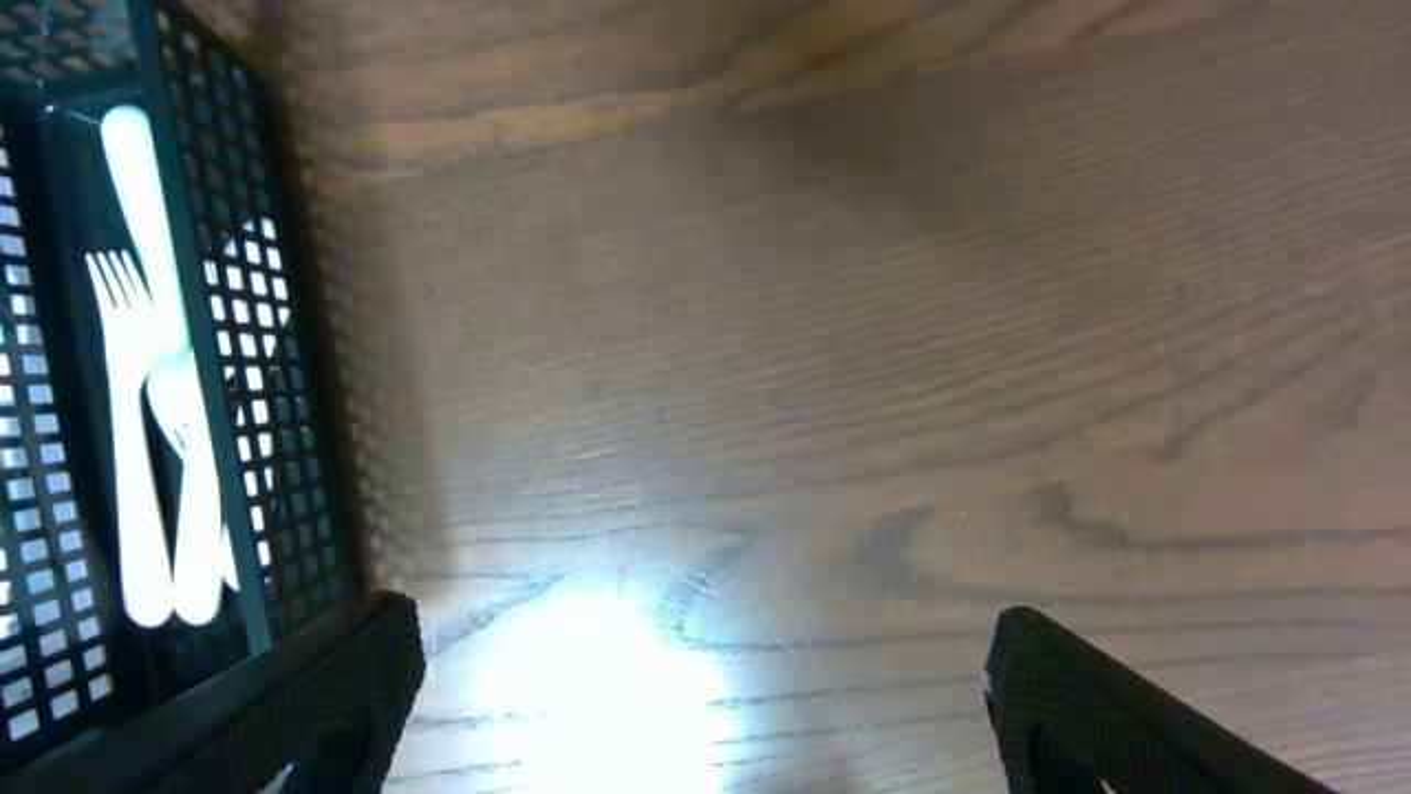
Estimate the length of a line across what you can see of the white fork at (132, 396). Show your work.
True size: about 15.7 cm
Edges: (117, 253), (156, 624)
Apparent size = sqrt((156 - 117)^2 + (624 - 253)^2) = 373 px
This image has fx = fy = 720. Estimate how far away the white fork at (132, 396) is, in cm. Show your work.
Depth = focal length * true size / apparent size = 720 * 15.7 / 373 = 30.3 cm
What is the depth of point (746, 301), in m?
0.303
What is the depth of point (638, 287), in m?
0.304
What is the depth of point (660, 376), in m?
0.306
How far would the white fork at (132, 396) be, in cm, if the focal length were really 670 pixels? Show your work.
Depth = focal length * true size / apparent size = 670 * 15.7 / 373 = 28.2 cm
